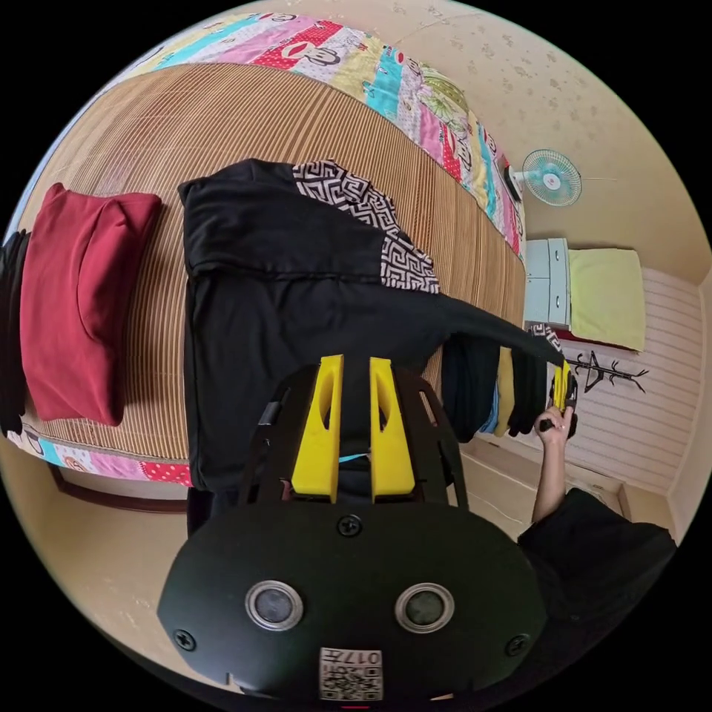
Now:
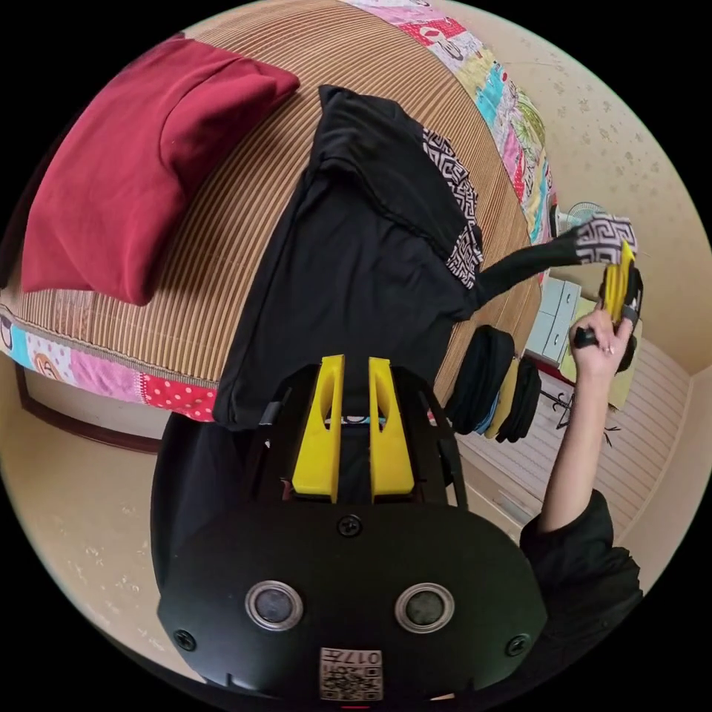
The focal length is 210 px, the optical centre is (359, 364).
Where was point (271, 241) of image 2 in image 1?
[184, 349]
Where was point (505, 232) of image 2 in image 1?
[448, 221]
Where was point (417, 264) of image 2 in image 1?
[335, 305]
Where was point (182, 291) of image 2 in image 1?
[143, 403]
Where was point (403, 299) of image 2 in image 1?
[329, 346]
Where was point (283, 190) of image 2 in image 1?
[180, 303]
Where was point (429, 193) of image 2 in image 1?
[318, 231]
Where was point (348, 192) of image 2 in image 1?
[230, 278]
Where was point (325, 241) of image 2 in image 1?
[226, 330]
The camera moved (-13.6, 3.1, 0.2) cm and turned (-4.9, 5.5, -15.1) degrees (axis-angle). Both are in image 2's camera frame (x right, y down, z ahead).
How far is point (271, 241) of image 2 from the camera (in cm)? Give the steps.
Same point in image 1: (184, 349)
Lens distortion: too large to triangulate
Estimated depth: about 18.4 cm
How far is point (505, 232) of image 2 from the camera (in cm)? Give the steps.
Same point in image 1: (448, 221)
Lens distortion: too large to triangulate
Estimated depth: about 47.0 cm
